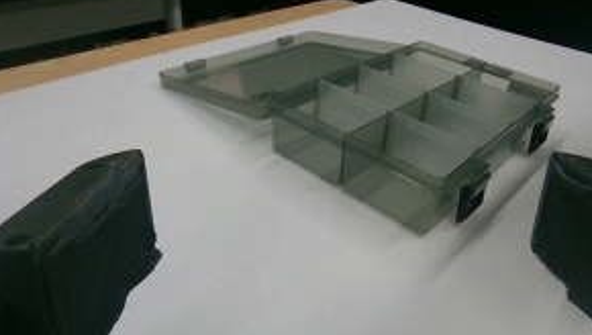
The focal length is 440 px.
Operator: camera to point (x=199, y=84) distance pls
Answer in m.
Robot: 0.369
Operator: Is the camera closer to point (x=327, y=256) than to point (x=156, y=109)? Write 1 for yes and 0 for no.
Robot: 1
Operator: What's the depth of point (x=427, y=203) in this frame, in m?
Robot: 0.242
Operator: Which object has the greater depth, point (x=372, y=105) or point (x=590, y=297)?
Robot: point (x=372, y=105)
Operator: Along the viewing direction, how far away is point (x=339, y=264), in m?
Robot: 0.233
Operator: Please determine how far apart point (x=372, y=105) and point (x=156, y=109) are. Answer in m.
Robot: 0.178
